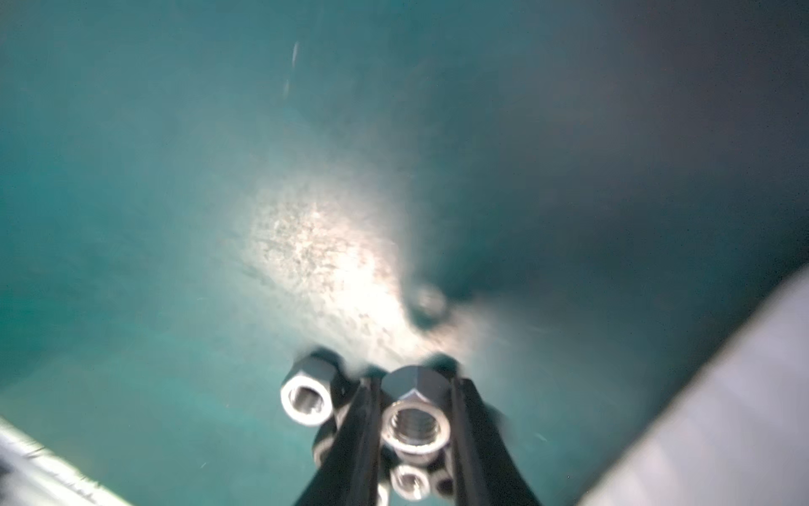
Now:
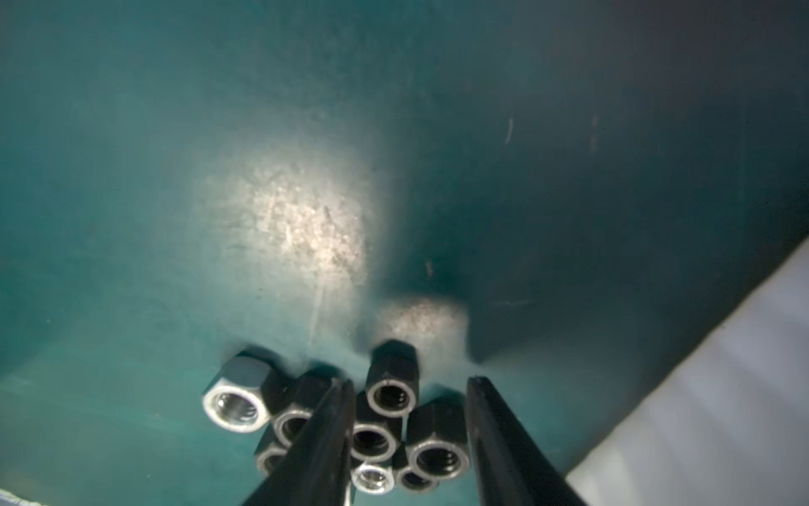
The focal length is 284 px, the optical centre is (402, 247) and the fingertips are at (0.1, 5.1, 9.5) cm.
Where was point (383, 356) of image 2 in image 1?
[427, 367]
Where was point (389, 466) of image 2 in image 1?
[425, 469]
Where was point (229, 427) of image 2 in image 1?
[299, 418]
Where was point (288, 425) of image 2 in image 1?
[345, 418]
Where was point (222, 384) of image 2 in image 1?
[299, 377]
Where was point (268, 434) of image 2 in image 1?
[327, 427]
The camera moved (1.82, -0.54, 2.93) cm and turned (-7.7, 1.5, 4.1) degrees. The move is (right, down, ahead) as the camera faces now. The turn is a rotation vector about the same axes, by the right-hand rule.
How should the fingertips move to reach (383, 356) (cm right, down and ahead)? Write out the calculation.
Match in image 1: (427, 367)
Lens distortion: small
With the camera's turn undone = (427, 367) rotated by (7.7, -1.5, -4.1) degrees = (425, 322)
Parallax in x = 425 − 383 = 42 px
Pixels from centre = 425 − 402 = 23 px
Depth = (focal length × move right − pixels from centre × move ahead) / parallax = (284 × 1.82 − 23 × 2.93) / 42 = (516.88 − 67.39) / 42 = 449.49 / 42 = 10.7 cm
Right of the camera ≈ -0.7 cm
Down from the camera ≈ 3.9 cm
From the fingertips = (right, down, depth) − fingertips = (-0.7, 3.9, 10.7) − (0.1, 5.1, 9.5) = (-0.8, -1.2, 1.2) cm
Would the fingertips close on that exact spot? no
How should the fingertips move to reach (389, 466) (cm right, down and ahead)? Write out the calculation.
Match in image 1: (425, 469)
Lens distortion: small
With the camera's turn undone = (425, 469) rotated by (7.7, -1.5, -4.1) degrees = (429, 411)
Parallax in y = 411 − 466 = -55 px
Pixels from centre = 411 − 247 = 164 px
Depth = (focal length × move down − pixels from centre × move ahead) / parallax = (284 × (-0.54) − 164 × 2.93) / (-55) = (-153.36 − 480.52) / (-55) = -633.88 / (-55) = 11.5 cm
Right of the camera ≈ -0.5 cm
Down from the camera ≈ 8.3 cm
From the fingertips = (right, down, depth) − fingertips = (-0.5, 8.3, 11.5) − (0.1, 5.1, 9.5) = (-0.6, 3.2, 2.0) cm
Would the fingertips close on that exact spot? no
